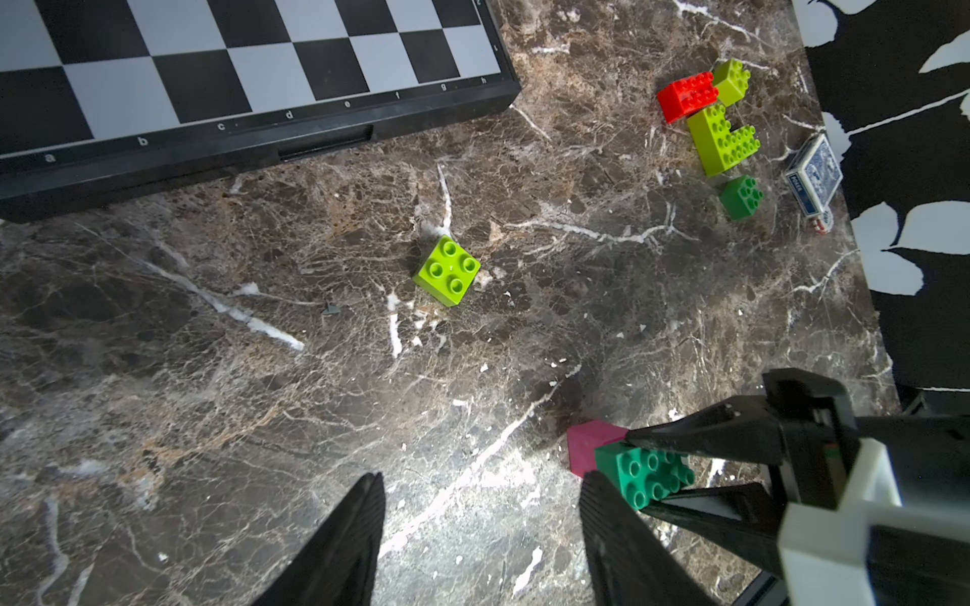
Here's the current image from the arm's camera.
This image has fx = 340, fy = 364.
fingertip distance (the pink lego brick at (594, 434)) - 17.6 centimeters
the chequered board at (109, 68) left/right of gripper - Left
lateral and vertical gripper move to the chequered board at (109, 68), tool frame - 16.5 centimeters to the left, then 10.4 centimeters up
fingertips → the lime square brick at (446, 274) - 13.8 centimeters
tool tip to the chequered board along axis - 11.6 centimeters
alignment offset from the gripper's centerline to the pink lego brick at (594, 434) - 8.4 centimeters to the right, then 10.6 centimeters down
